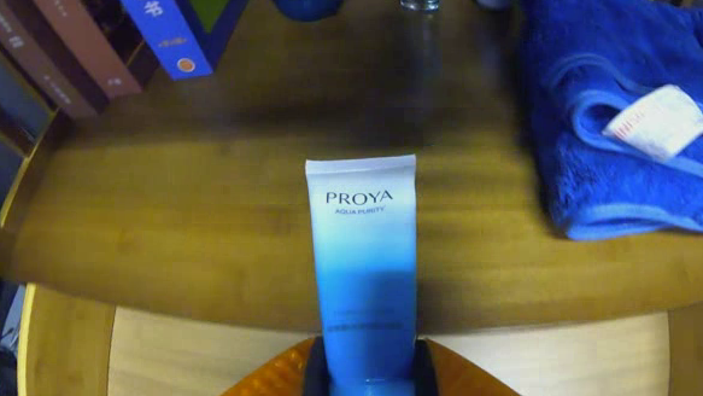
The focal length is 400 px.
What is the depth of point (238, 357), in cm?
27.3
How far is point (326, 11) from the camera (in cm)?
28.5
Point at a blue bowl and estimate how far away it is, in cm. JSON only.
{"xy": [309, 4], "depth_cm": 26.7}
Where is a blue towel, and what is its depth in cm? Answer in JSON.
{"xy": [614, 44], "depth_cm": 15.3}
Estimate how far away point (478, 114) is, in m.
0.234
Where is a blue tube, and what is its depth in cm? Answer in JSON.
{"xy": [362, 188], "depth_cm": 12.1}
